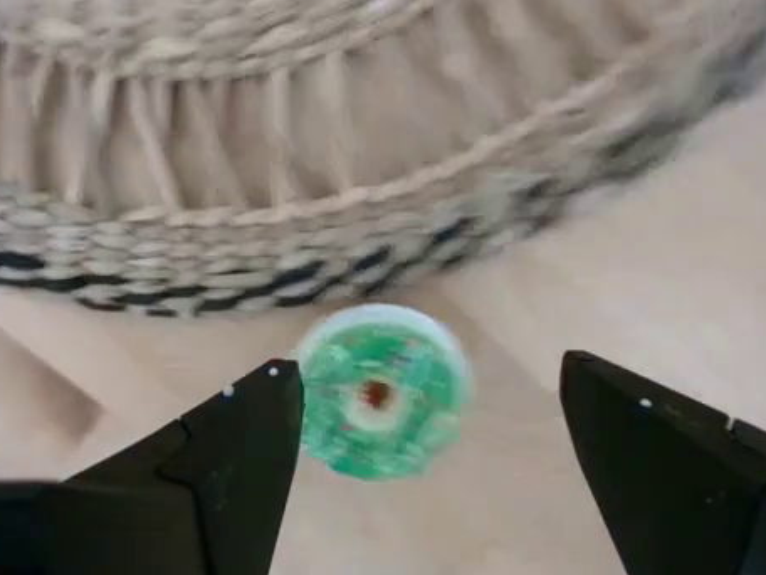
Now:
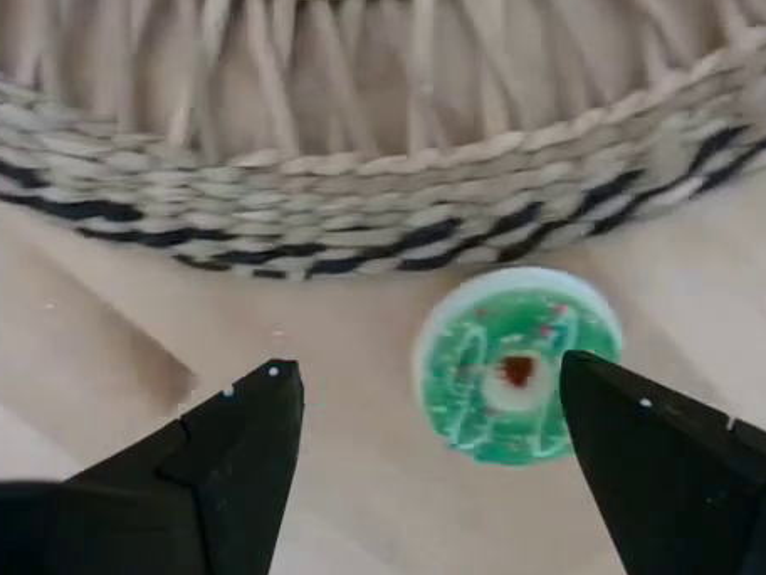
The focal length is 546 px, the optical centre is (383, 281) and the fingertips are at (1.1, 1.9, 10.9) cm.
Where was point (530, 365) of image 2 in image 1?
[386, 390]
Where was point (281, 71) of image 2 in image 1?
[161, 141]
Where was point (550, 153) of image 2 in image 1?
[394, 204]
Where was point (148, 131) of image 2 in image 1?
[47, 192]
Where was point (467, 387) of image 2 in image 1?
[329, 407]
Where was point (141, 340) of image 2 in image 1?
[49, 375]
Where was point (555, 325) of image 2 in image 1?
[404, 355]
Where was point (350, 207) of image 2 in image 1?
[227, 253]
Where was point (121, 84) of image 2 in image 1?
[22, 153]
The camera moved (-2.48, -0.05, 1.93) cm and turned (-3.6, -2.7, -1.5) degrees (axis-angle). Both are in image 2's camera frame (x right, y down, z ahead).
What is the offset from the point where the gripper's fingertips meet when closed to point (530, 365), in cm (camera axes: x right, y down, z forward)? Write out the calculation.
Match in image 1: (386, 390)
Lens distortion: small
With the camera's turn undone = (386, 390) rotated by (3.6, 2.7, 1.5) degrees = (409, 355)
Parallax in x = 409 - 530 = -121 px
Pixels from centre = 409 - 383 = 26 px
Depth = (focal length · move right - pixels from centre · move ahead) / parallax = (546 · (-2.48) - 26 · 1.93) / (-121) = (-1354.08 - 50.18) / (-121) = -1404.26 / (-121) = 11.6 cm
Right of the camera = (x - centre x) · depth / focal length = (530 - 383) · 11.6 / 546 = 3.1 cm
Down from the camera = (y - centre y) · depth / focal length = (365 - 281) · 11.6 / 546 = 1.8 cm
Offset = (right, down, depth) - fingertips = (3.1, 1.8, 11.6) - (1.1, 1.9, 10.9) = (2.0, -0.1, 0.7) cm
Would closing now pinch that exact spot? maybe
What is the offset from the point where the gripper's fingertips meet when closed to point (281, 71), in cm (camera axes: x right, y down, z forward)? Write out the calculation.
Match in image 1: (161, 141)
Lens distortion: small
With the camera's turn undone = (161, 141) rotated by (3.6, 2.7, 1.5) degrees = (191, 101)
Parallax in x = 191 - 281 = -90 px
Pixels from centre = 191 - 383 = -192 px
Depth = (focal length · move right - pixels from centre · move ahead) / parallax = (546 · (-2.48) - (-192) · 1.93) / (-90) = (-1354.08 - (-370.56)) / (-90) = -983.52 / (-90) = 10.9 cm
Right of the camera = (x - centre x) · depth / focal length = (281 - 383) · 10.9 / 546 = -2.0 cm
Down from the camera = (y - centre y) · depth / focal length = (71 - 281) · 10.9 / 546 = -4.2 cm
Offset = (right, down, depth) - fingertips = (-2.0, -4.2, 10.9) - (1.1, 1.9, 10.9) = (-3.1, -6.1, 0.0) cm
Would closing now pinch that exact spot? no
